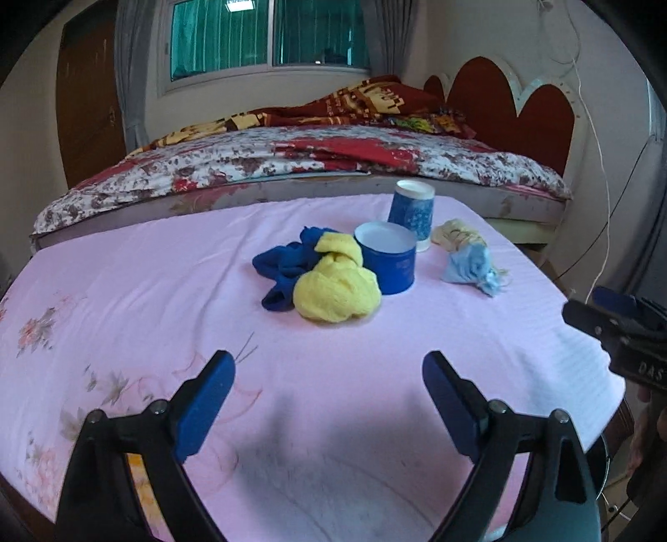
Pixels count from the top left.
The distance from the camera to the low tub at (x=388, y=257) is 24.4 centimetres.
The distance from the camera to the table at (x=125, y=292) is 26.3 centimetres.
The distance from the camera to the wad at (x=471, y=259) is 25.0 centimetres.
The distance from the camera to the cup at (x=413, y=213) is 30.4 centimetres.
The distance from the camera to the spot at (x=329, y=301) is 20.8 centimetres.
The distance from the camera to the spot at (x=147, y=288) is 27.0 centimetres.
